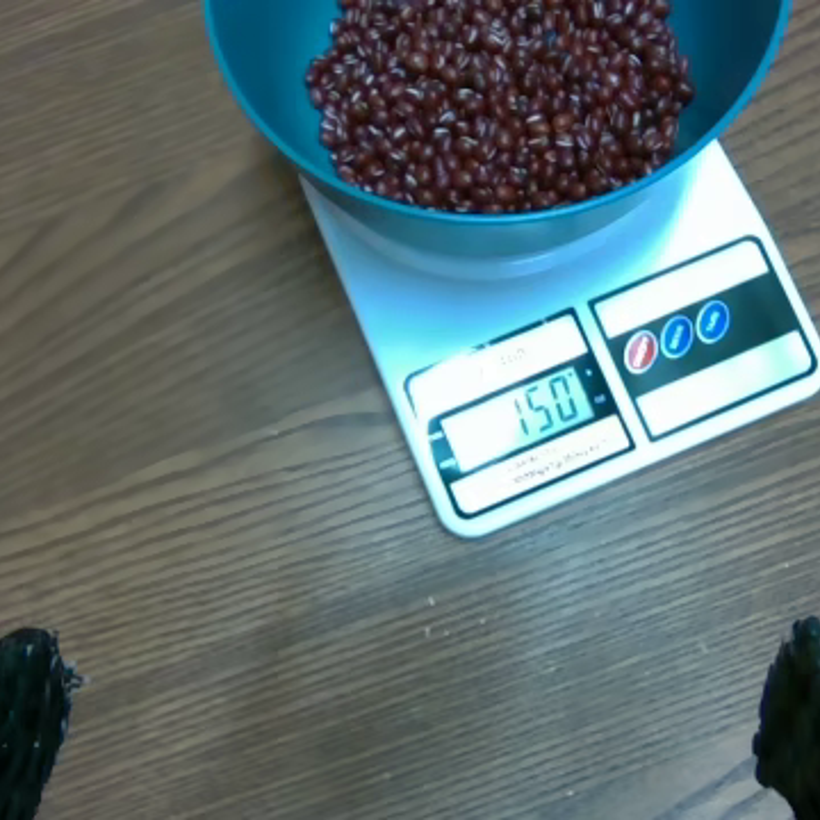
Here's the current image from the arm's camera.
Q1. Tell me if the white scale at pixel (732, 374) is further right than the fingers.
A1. yes

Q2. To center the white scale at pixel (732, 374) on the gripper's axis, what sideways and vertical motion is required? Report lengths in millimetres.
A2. right 110mm, down 33mm

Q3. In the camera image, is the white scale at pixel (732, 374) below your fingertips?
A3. no

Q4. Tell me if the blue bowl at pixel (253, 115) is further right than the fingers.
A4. no

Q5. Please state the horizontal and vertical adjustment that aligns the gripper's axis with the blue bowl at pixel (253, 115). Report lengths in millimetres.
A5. left 46mm, up 56mm

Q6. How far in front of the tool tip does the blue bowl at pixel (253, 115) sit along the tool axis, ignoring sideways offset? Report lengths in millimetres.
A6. about 144mm

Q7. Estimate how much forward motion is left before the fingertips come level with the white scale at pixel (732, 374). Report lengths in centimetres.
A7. about 17.4cm

